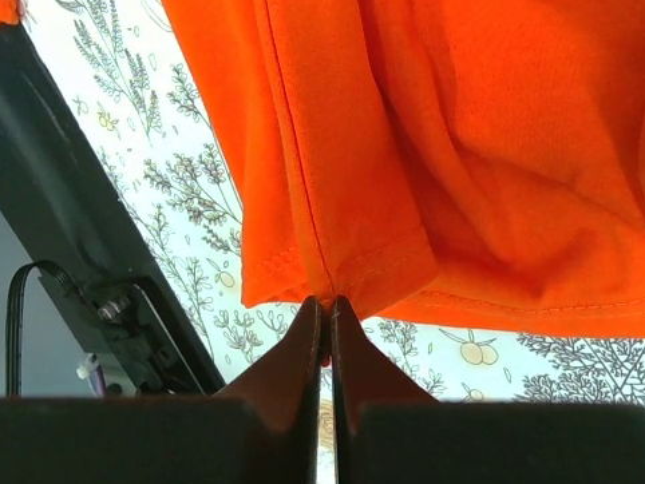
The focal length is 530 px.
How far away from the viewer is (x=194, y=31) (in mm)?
187

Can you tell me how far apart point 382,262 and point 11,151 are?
0.251 metres

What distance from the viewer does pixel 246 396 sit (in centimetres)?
7.8

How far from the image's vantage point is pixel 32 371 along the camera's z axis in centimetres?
45.3

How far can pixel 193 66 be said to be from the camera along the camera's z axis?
19.6cm

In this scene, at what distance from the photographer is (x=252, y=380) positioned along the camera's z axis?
0.088 metres

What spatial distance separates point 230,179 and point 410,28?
106mm

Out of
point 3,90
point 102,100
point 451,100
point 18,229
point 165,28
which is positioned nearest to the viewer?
point 451,100

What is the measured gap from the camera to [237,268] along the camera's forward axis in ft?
0.844

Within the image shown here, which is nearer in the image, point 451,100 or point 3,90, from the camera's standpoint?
point 451,100

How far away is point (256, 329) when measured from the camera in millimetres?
273

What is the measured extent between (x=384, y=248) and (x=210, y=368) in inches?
7.47

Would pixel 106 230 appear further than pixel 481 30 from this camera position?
Yes

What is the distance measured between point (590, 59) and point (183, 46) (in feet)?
0.445

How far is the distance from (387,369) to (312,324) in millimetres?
30

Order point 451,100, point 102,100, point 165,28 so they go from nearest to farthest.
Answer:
point 451,100 → point 165,28 → point 102,100

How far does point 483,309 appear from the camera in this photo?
19.0cm

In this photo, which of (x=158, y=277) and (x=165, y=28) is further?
(x=158, y=277)

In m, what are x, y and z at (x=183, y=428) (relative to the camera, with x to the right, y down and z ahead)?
(-0.009, 0.012, 0.033)

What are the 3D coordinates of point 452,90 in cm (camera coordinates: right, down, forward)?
(4.0, -4.6, 15.8)

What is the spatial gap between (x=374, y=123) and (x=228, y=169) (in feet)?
0.303

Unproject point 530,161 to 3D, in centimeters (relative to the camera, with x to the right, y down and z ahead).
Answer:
(6.1, -2.4, 15.3)

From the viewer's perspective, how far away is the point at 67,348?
0.396 metres
